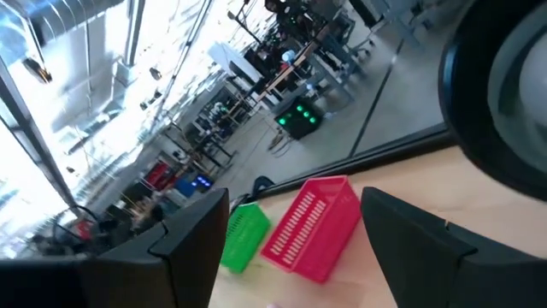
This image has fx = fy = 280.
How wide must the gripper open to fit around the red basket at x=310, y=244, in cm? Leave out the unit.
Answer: 14.2
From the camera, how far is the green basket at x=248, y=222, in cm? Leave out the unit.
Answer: 60.6
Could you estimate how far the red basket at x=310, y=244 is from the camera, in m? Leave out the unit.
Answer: 0.349
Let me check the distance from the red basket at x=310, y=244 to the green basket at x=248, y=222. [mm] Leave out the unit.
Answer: 279
